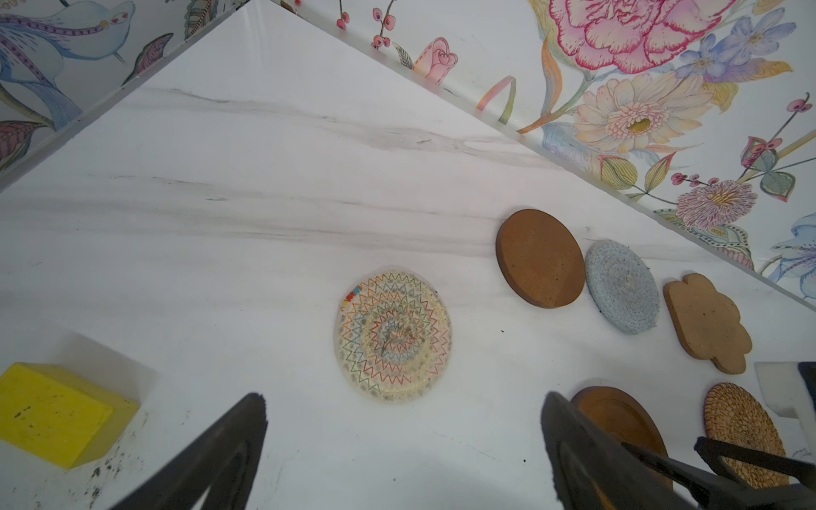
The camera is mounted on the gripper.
### If each half of the frame held a separate inventory, which half's inventory, right or left, would be missing the plain dark brown disc coaster at (539,256)?
Left

### Would taping a card over the left half of the image leave the grey woven coaster at (621,285) mostly uncovered?
Yes

### Nudging the plain dark brown disc coaster at (539,256) so it sits nearer the image's vertical centre line means moving it which way, right or left?
Left

